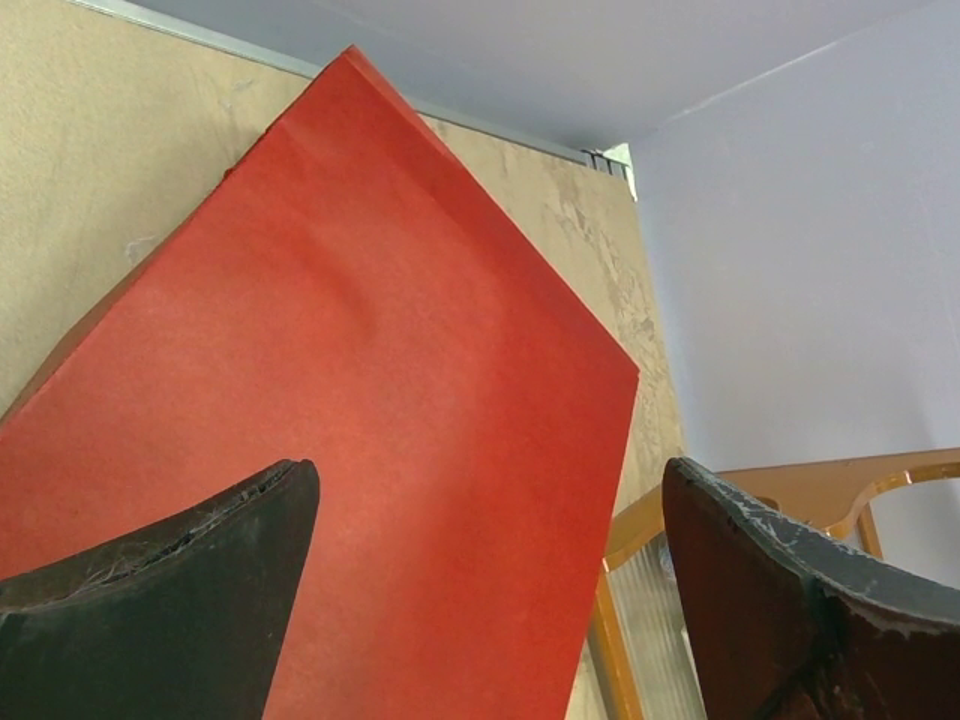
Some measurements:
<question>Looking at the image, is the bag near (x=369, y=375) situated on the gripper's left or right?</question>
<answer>left</answer>
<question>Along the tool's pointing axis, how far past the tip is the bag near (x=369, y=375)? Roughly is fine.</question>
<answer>approx. 9 cm</answer>
